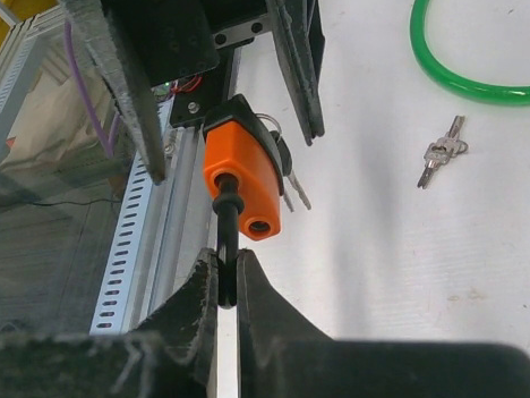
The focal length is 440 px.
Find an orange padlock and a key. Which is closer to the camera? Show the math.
Orange padlock: pixel (240, 150), depth ≈ 16.2 cm
Key: pixel (439, 153), depth ≈ 34.3 cm
Comparison: 16.2 < 34.3
Answer: orange padlock
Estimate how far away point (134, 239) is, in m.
0.455
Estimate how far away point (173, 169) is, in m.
0.483
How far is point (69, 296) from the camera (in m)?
0.461
